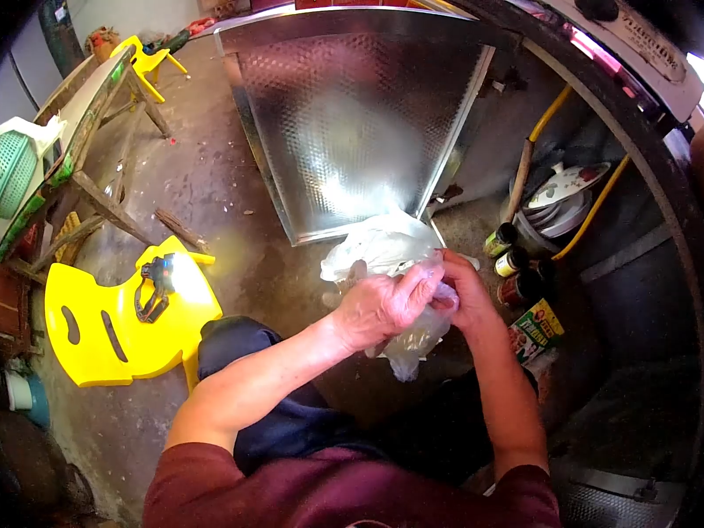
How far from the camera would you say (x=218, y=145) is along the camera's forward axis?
1010mm

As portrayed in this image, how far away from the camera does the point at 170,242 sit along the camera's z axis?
22.11 inches

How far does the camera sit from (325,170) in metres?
0.660

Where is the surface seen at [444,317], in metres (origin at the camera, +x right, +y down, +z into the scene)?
(0.114, 0.066, 0.316)

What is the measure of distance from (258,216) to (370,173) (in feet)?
1.414

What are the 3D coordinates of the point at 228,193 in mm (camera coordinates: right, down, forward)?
(-466, -264, 918)

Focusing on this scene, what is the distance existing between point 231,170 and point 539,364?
1223 mm

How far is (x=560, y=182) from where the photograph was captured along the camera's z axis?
18.29 inches

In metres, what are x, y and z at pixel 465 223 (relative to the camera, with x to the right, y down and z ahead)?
(0.341, -0.122, 0.754)

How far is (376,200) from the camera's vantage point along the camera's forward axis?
2.299 ft

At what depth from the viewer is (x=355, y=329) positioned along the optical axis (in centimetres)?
30.1

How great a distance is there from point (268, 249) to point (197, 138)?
0.731 metres

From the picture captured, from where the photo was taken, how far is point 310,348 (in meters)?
0.293

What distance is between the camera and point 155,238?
828mm

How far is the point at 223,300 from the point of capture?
793mm

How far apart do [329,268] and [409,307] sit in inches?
7.29

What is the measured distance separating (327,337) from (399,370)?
155 mm

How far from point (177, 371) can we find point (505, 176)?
1.172m
